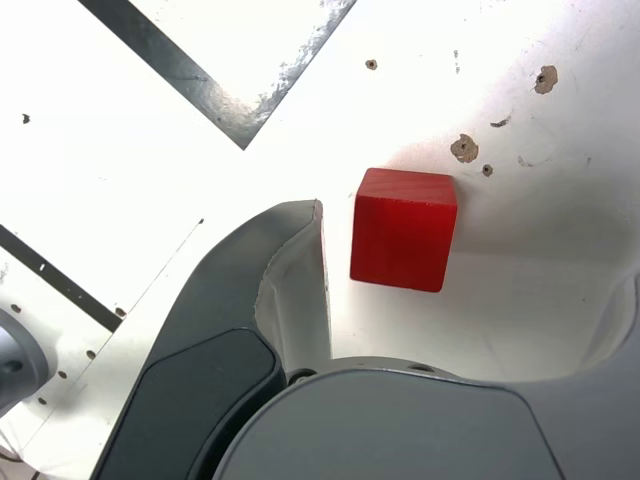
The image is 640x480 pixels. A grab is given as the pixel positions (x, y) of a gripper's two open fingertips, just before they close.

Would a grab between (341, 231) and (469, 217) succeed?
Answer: Yes

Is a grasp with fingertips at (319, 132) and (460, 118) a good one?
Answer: No

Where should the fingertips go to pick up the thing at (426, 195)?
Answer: [[338, 210], [470, 225]]

